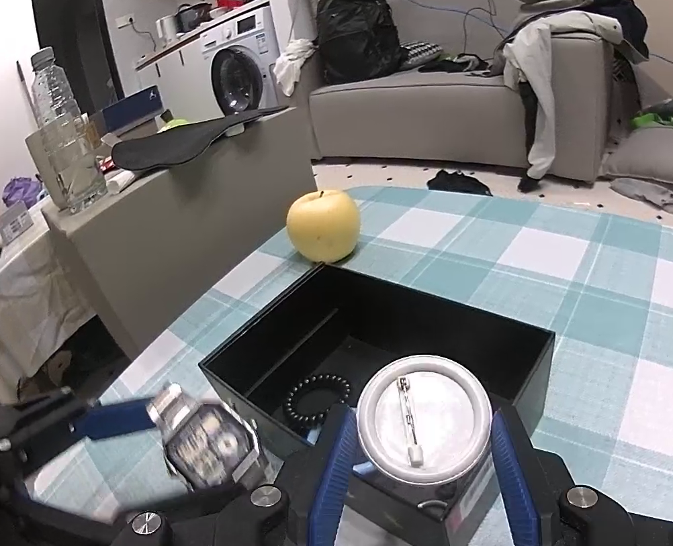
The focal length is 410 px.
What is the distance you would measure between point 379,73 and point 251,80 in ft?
2.793

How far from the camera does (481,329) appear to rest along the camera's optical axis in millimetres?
223

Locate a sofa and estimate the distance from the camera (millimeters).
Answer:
(455, 114), 1293 millimeters

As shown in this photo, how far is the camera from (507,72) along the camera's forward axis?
1.095 m

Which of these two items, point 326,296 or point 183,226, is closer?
point 326,296

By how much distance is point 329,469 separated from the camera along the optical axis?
8.6 centimetres

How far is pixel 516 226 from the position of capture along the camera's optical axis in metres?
0.414

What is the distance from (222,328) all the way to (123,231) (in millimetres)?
173

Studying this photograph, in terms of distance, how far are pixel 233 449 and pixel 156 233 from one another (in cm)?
37.3

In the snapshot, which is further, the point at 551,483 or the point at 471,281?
the point at 471,281

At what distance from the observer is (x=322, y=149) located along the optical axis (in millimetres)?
1805

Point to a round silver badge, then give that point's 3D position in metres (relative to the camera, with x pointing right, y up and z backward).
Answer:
(424, 422), at (0.025, -0.044, -0.115)

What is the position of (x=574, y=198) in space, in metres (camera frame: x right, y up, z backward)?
(0.722, 0.247, -1.115)

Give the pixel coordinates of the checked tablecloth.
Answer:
(669, 382)

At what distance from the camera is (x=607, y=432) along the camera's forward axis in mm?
200

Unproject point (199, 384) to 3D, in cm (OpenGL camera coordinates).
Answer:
(-12.2, -9.1, -33.6)

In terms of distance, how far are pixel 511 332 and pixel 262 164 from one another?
429 millimetres

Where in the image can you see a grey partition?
(179, 241)

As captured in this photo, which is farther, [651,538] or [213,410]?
[213,410]

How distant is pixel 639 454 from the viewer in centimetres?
17.8

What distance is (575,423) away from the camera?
0.213 meters

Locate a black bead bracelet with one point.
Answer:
(317, 396)
